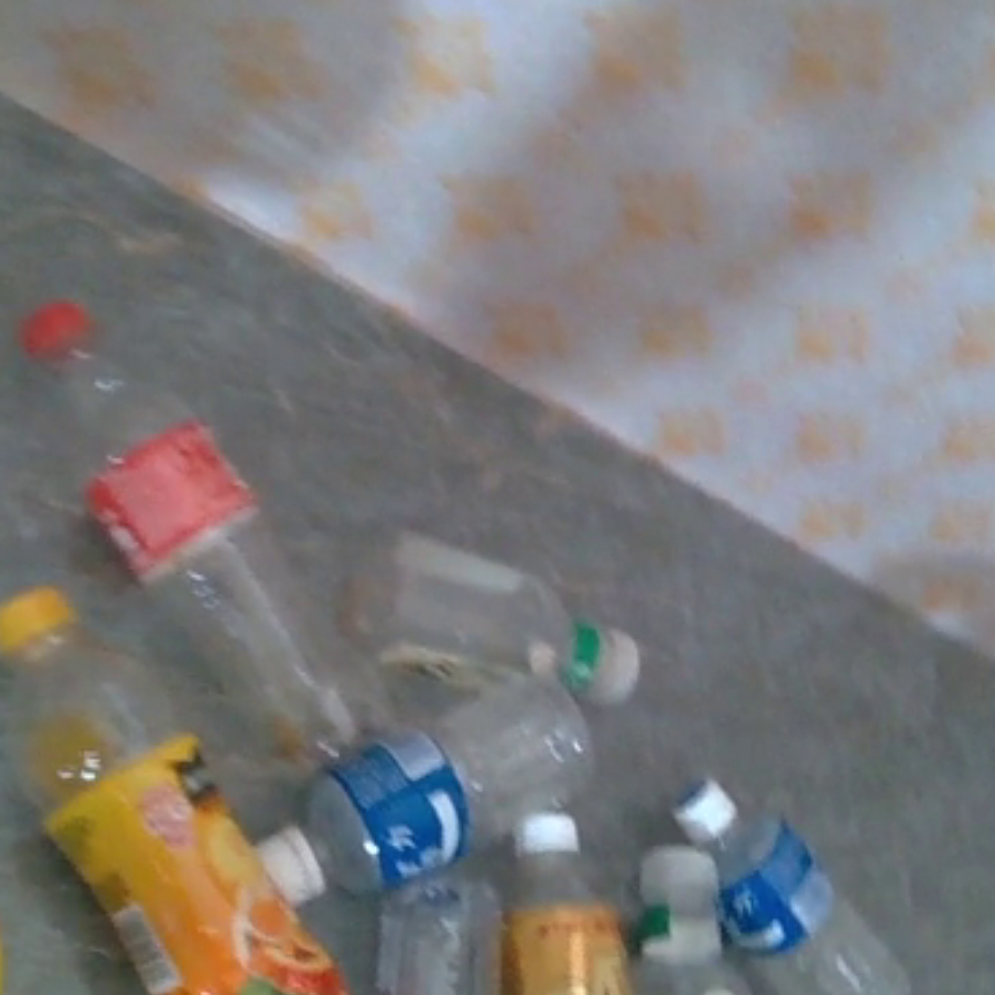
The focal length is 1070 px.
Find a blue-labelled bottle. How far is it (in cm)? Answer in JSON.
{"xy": [822, 961], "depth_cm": 57.4}
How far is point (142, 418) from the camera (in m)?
0.524
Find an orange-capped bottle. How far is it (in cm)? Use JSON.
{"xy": [245, 988], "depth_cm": 38.3}
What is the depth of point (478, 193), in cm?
60.1
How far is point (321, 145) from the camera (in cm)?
58.8
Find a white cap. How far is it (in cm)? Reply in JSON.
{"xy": [286, 852], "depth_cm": 44.8}
